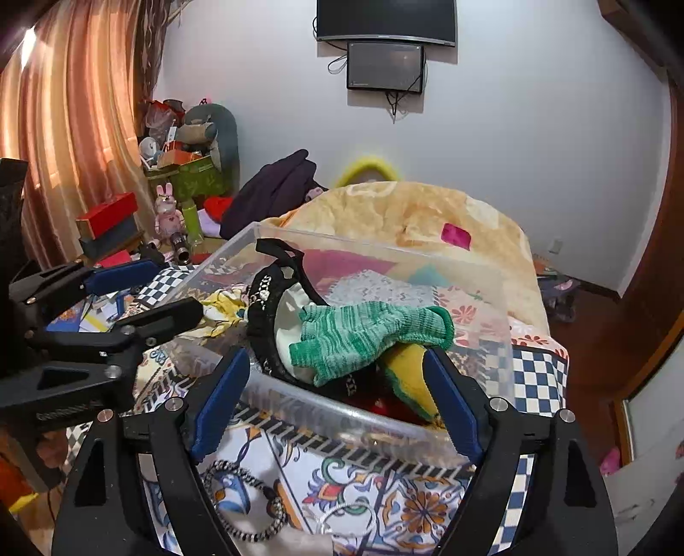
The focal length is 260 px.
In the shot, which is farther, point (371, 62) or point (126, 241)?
point (371, 62)

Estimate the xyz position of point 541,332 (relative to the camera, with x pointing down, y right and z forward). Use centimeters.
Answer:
(6.3, 26.8, 26.1)

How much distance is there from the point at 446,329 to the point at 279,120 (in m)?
1.652

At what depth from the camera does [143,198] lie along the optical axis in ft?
4.393

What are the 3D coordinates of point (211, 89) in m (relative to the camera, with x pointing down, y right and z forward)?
(-1.346, -0.846, 1.317)

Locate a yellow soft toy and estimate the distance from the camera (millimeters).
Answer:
[406,377], 143 millimeters

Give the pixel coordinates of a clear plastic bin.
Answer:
(492, 308)

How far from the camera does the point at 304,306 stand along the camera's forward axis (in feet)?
0.650

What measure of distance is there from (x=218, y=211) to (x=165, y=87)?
1.571 metres

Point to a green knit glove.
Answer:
[364, 338]

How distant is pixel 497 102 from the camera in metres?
0.945

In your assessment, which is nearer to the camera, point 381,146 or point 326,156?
point 381,146

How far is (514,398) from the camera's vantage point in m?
0.114

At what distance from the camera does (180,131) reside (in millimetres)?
1358

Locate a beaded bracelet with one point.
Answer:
(244, 501)

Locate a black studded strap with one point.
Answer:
(265, 295)

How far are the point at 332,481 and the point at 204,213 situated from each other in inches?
46.88

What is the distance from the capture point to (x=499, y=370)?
5.53 inches

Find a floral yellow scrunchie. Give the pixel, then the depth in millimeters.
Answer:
(222,310), 174 millimeters

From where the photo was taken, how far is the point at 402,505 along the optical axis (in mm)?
128

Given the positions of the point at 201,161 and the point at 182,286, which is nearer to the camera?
the point at 182,286

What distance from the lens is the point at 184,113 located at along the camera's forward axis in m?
1.402

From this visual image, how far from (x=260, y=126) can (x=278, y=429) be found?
1.735 m
